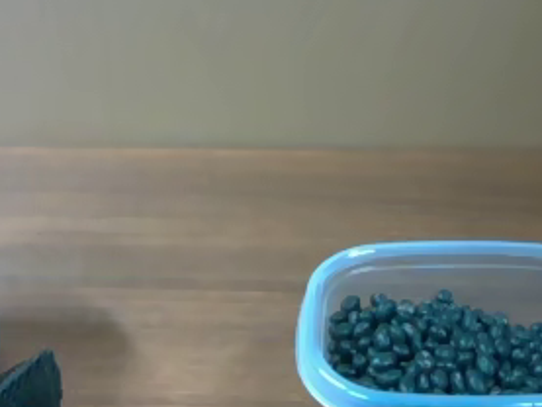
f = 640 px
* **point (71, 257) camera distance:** 48.4 centimeters
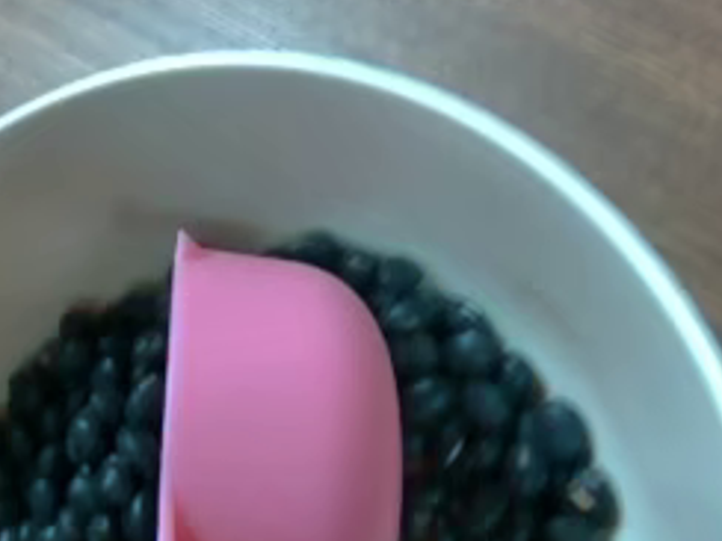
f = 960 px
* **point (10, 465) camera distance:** 19.5 centimeters
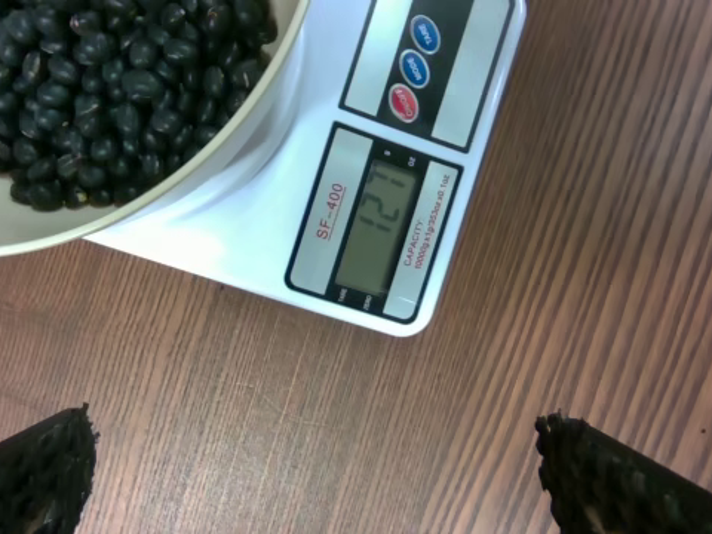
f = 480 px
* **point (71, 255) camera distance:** 20.5 centimeters
